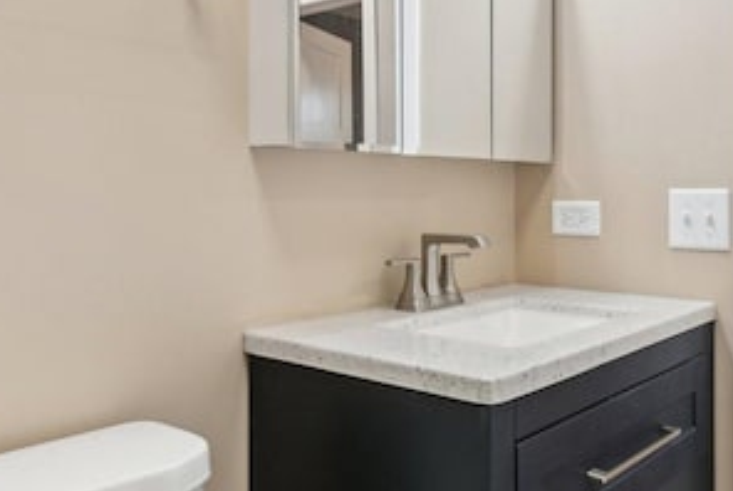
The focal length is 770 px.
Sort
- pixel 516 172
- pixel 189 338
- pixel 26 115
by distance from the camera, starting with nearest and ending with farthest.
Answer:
pixel 26 115
pixel 189 338
pixel 516 172

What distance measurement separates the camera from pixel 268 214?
133 centimetres

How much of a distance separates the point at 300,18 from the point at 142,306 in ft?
1.68

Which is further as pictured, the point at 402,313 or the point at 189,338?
the point at 402,313

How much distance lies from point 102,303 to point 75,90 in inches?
11.6

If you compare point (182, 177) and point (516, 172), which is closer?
point (182, 177)

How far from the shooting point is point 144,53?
1.15m

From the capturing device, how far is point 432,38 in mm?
1474

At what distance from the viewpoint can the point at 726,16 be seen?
1456mm

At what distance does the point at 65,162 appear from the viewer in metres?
1.07

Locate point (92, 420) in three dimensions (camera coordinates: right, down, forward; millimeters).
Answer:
(-371, 236, 1124)

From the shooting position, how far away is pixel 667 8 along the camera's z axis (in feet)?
5.07

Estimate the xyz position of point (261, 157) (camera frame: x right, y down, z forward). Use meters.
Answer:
(-0.17, -0.15, 1.31)

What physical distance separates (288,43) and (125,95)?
270mm

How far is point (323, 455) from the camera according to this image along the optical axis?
1177mm

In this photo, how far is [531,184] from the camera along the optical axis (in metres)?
1.83

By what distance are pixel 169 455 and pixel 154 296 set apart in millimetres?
277

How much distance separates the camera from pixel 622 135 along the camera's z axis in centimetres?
164

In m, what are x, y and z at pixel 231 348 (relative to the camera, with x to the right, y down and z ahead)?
(-0.21, 0.16, 1.28)

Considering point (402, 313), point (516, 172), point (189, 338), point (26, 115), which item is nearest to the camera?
point (26, 115)

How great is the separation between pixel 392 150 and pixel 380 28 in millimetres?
222

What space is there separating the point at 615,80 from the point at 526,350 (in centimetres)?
84

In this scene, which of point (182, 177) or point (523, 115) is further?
point (523, 115)
